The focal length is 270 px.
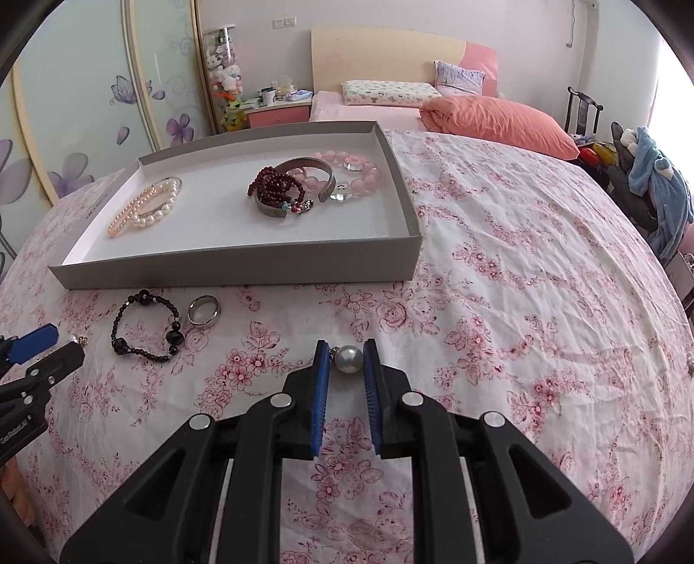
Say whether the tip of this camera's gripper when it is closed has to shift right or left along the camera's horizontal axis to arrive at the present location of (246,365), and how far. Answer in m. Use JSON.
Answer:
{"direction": "left", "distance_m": 0.052}

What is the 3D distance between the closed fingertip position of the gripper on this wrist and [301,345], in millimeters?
25

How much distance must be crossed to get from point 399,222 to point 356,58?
6.734 ft

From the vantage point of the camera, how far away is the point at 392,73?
1.549 m

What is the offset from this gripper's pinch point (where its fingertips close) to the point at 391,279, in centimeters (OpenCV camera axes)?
(2.5, -3.8, 2.6)

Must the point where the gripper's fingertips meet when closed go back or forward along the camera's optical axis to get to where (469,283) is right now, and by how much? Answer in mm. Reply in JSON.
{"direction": "forward", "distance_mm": 27}

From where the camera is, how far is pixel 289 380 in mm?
88

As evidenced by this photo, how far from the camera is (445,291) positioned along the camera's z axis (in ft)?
0.502

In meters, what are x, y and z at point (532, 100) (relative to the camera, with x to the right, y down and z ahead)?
(1.762, -1.717, 1.623)

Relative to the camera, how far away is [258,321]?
14.3 cm

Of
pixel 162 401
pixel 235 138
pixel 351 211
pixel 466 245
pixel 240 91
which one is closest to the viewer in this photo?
pixel 162 401

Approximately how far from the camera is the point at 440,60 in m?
1.426

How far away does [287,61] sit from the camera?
1497mm

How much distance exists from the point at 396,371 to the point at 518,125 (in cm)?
121.1

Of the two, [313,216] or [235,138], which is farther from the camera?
[235,138]

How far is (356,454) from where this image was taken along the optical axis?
3.89 inches

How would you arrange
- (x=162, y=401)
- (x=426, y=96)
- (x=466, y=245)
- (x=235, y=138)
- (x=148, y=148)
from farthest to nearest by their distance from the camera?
(x=426, y=96)
(x=148, y=148)
(x=235, y=138)
(x=466, y=245)
(x=162, y=401)

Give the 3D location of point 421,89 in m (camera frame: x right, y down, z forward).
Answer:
(0.516, -1.319, 1.435)

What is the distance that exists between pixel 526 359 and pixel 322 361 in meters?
0.114

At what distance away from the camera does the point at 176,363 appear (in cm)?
12.4

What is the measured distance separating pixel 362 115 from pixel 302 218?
4.532 feet

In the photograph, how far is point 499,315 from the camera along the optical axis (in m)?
0.141

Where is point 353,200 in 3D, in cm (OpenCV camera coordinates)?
(0.6, -6.6, 21.1)

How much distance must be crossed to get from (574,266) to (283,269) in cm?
22.9

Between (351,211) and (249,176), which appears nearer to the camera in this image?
(351,211)

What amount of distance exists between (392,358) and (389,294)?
0.129 ft

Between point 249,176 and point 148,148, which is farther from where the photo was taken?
point 148,148
